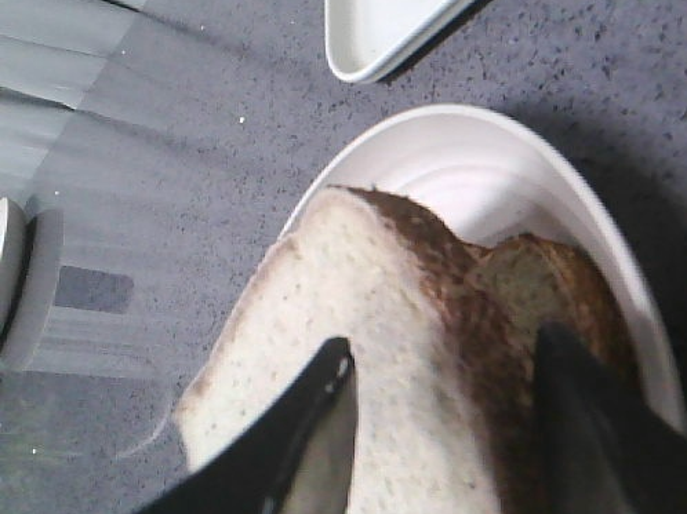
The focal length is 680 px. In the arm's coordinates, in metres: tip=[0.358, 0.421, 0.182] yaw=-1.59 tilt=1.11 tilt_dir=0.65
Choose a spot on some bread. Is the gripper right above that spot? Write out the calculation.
Bread: at (439, 314)
Where the gripper would land: (468, 384)
Gap right in the picture ≈ -0.004 m
Gap up in the picture ≈ 0.013 m
Picture right, in the arm's axes = (cos(yaw), sin(yaw)) = (cos(-1.59), sin(-1.59)) = (-0.019, -1.000)
Picture up, in the arm's axes = (-sin(yaw), cos(yaw)) = (1.000, -0.019)
Move = gap right × picture right + gap up × picture up = -0.004 × (-0.019, -1.000) + 0.013 × (1.000, -0.019) = (0.013, 0.004) m
Target = tip + move = (0.358, 0.421) + (0.013, 0.004) = (0.371, 0.425) m
Length of the move = √(0.013² + 0.004²) = 0.014 m
Lined up (within 0.02 m)? 0.014 < 0.02, so yes
